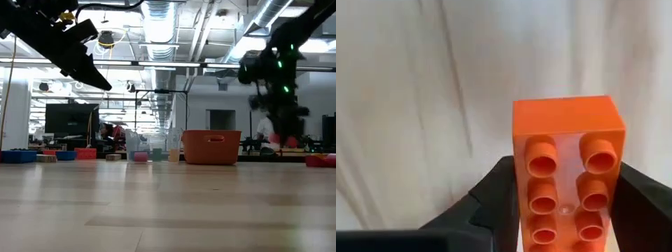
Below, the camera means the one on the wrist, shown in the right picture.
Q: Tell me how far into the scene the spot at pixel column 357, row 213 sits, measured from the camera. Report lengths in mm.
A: I'd say 159 mm.
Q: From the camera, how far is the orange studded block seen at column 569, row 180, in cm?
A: About 8.6 cm from the camera.
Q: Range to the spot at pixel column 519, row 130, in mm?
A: Approximately 80 mm.
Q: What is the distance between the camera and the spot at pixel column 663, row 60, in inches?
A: 6.1 in, roughly.
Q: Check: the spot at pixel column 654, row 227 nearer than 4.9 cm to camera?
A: no
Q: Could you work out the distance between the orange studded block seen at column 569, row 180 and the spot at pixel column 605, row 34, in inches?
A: Straight line: 3.7 in.
